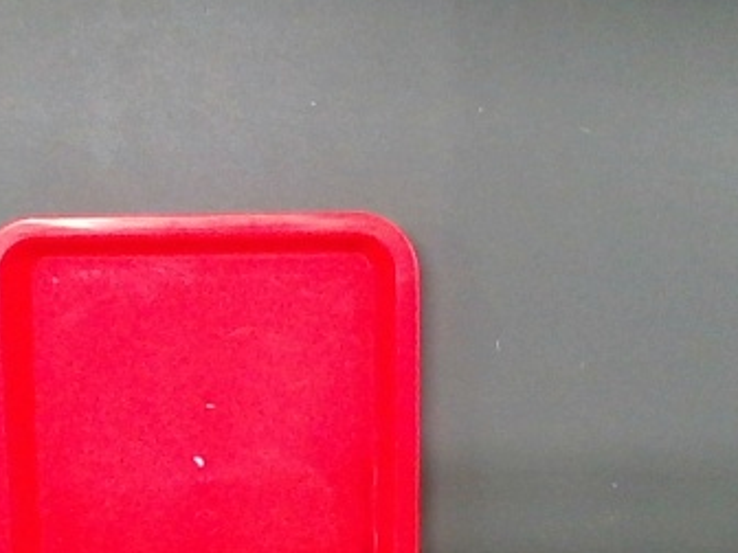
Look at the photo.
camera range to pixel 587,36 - 538 mm
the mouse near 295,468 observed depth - can't see any mouse
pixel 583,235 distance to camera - 542 mm
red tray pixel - 200,475
